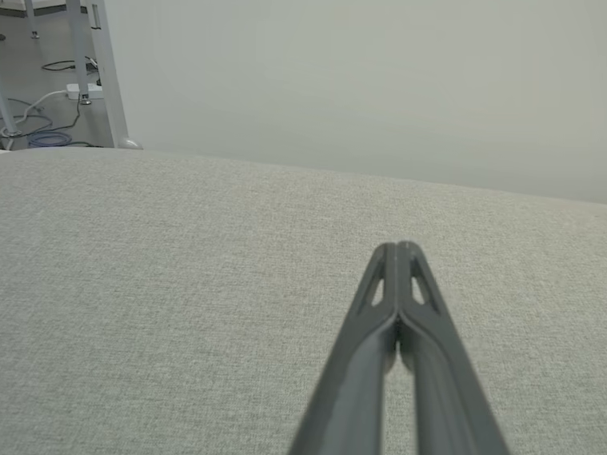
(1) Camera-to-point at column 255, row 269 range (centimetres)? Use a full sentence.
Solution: Measured from the camera, the point at column 255, row 269 is 29.3 cm away.
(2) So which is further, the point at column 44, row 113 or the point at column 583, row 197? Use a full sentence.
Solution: Out of the point at column 44, row 113 and the point at column 583, row 197, the one further from the camera is the point at column 44, row 113.
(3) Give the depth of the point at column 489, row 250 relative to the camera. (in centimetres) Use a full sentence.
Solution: The point at column 489, row 250 appears at a camera distance of 32.0 cm.
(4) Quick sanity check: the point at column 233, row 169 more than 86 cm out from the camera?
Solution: no
